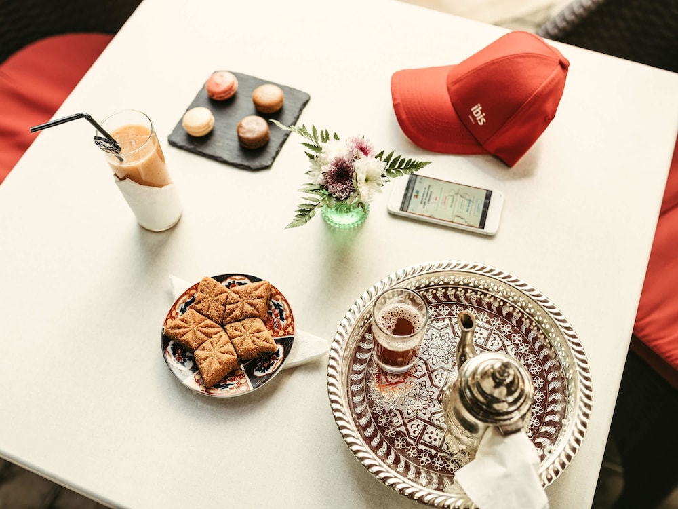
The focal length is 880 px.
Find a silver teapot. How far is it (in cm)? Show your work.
Position in the image: (483, 393)
Endpoints: (473, 455), (474, 318)
Apparent size = √((474 - 473)² + (455 - 318)²) = 137 px
True size ≈ 13.4 cm
Distance = focal length · true size / apparent size = 880 · 13.4 / 137 = 86.1 cm
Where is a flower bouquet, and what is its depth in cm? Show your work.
Position in the image: (344, 172)
Endpoints: (308, 175), (430, 163)
Apparent size = √((430 - 308)² + (175 - 163)²) = 123 px
True size ≈ 14.2 cm
Distance = focal length · true size / apparent size = 880 · 14.2 / 123 = 101.6 cm
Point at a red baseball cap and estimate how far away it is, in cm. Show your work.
Position in the image: (483, 98)
Endpoints: (399, 121), (565, 77)
Apparent size = √((565 - 399)² + (121 - 77)²) = 172 px
True size ≈ 22.5 cm
Distance = focal length · true size / apparent size = 880 · 22.5 / 172 = 115.1 cm
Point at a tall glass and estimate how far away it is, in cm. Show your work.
Position in the image: (142, 170)
Endpoints: (119, 111), (164, 229)
Apparent size = √((164 - 119)² + (229 - 111)²) = 126 px
True size ≈ 15.0 cm
Distance = focal length · true size / apparent size = 880 · 15.0 / 126 = 104.8 cm
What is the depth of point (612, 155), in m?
1.165
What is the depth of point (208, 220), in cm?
112.8
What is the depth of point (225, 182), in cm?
115.6
